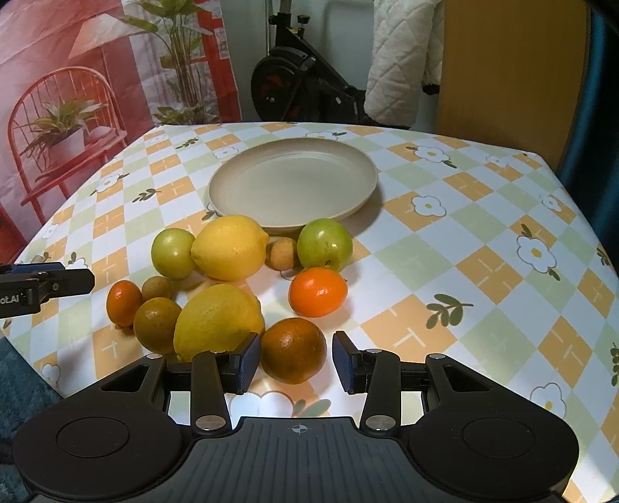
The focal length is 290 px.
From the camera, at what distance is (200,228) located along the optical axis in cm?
31.6

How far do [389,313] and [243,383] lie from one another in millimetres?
152

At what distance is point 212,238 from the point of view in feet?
0.751

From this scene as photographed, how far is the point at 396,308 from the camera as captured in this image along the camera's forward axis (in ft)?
0.731

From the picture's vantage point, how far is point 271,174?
0.363 meters

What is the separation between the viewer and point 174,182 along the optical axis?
396 mm

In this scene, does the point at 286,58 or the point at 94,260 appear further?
the point at 286,58

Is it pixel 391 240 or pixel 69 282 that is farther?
pixel 391 240

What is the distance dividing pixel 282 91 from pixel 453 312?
133.3 centimetres

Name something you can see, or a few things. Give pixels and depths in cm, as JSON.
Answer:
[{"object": "apple", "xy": [325, 243], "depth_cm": 22.7}, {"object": "table", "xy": [483, 240], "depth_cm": 26.0}, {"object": "plate", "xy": [293, 182], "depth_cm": 34.7}]

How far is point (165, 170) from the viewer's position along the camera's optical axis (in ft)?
1.411

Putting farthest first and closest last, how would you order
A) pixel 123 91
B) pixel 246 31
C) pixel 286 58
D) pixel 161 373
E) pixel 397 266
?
1. pixel 246 31
2. pixel 286 58
3. pixel 123 91
4. pixel 397 266
5. pixel 161 373

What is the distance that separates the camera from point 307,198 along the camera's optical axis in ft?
1.058

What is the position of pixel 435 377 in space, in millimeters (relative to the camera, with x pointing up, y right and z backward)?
(-32, 41, -75)

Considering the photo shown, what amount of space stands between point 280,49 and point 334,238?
4.155ft

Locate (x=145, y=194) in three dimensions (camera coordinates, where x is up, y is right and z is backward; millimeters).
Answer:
(117, -233, -388)

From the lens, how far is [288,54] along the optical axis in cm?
101.6

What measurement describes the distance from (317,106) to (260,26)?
0.710m
